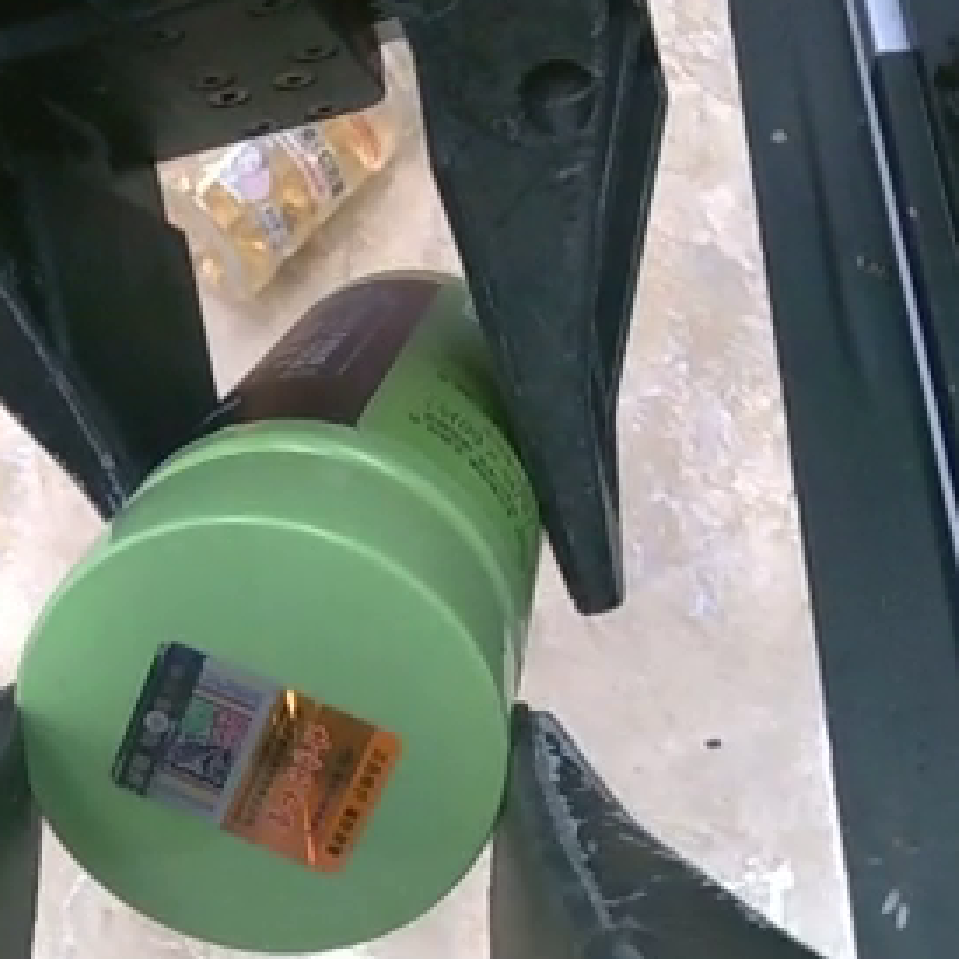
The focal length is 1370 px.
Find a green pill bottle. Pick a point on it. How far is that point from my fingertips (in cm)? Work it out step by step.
Where the fingertips would meet: at (272, 744), depth ≈ 14.8 cm
Green pill bottle: at (267, 680), depth ≈ 13.0 cm
Ahead = object depth - fingertip depth = 13.0 - 14.8 = -1.8 cm
Right of the fingertips ≈ 0.1 cm
Down from the fingertips ≈ -0.9 cm
Total distance = √(ahead² + right² + down²) = √((-1.8)² + 0.1² + (-0.9)²) = 2.0 cm
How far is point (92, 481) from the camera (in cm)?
17.9
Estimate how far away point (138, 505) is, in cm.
13.7
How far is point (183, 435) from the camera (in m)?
0.198
